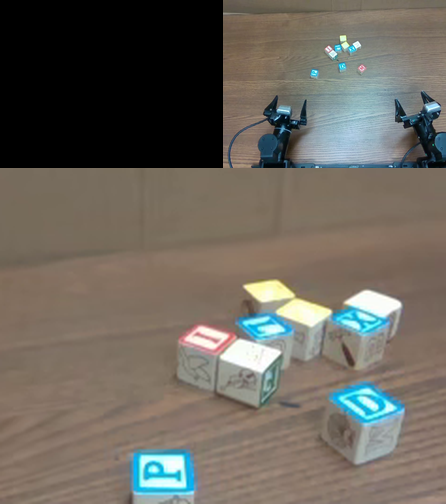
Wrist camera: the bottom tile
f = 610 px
more remote of the surface at column 17, row 320 and the blue-faced block @ column 162, row 491	surface at column 17, row 320
Euclidean distance the surface at column 205, row 295 to the cream-faced block @ column 369, row 325 (meters)	0.15
viewer distance to the cream-faced block @ column 369, row 325 (meters)	0.45
